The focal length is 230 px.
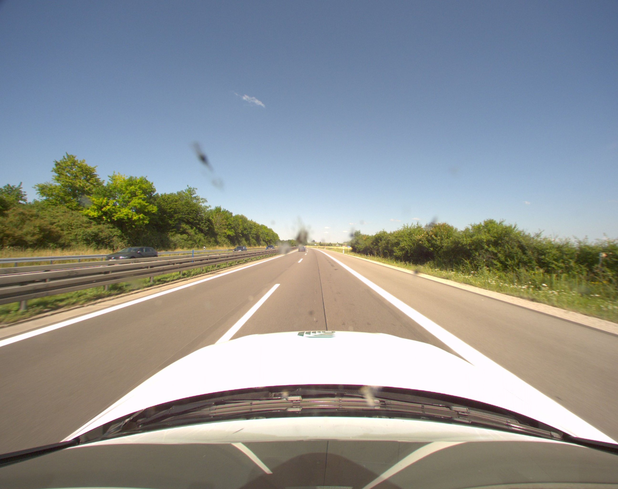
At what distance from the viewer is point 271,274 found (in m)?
12.4

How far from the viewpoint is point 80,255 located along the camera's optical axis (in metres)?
22.9

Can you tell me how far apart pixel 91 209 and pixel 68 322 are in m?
32.1

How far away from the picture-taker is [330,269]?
48.1 feet

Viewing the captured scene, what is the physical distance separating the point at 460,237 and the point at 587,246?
16.9 ft

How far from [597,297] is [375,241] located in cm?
2428

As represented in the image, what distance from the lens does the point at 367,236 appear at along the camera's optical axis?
37738mm

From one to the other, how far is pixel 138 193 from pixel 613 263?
40.8 meters

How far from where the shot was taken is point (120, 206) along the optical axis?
31479mm

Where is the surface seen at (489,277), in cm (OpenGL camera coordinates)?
(820, -156, -1078)

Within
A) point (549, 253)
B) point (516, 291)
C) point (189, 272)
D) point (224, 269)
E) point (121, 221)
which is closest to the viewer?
point (516, 291)

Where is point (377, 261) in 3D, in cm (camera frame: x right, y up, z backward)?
(605, -170, -2187)

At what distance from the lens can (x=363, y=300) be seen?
6.24 m

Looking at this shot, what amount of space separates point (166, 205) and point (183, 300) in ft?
131

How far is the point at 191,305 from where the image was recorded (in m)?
5.98

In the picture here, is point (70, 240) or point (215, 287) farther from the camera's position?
point (70, 240)

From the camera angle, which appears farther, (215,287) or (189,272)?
(189,272)

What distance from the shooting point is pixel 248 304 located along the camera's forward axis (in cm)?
603

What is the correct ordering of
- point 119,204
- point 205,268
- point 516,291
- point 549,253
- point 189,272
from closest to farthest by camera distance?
point 516,291 < point 549,253 < point 189,272 < point 205,268 < point 119,204

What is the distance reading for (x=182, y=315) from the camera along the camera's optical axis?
5233mm

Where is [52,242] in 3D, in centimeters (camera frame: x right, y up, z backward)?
(-2476, 1, -2191)

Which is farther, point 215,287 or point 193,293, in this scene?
point 215,287

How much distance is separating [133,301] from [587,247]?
14.7 metres
